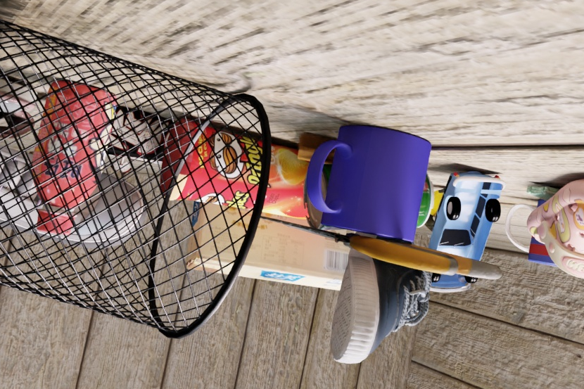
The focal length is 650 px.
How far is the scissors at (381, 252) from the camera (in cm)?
53.8
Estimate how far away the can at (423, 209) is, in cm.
66.2
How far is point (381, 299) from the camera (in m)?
0.576
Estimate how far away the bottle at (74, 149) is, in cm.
60.0
